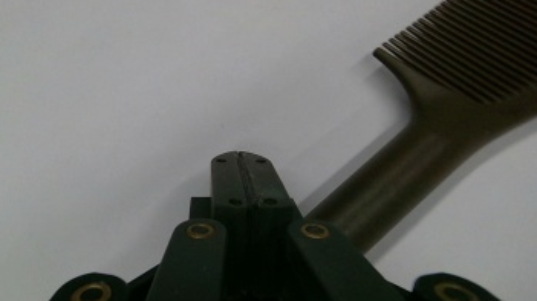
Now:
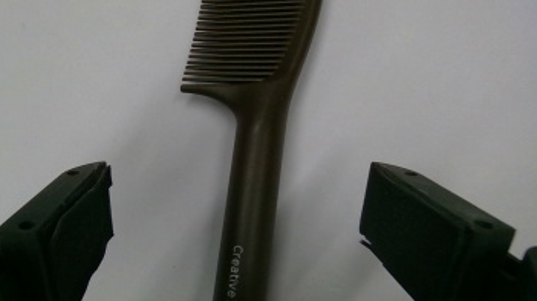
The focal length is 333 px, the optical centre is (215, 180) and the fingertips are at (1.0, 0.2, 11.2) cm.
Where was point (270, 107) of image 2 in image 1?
[459, 128]
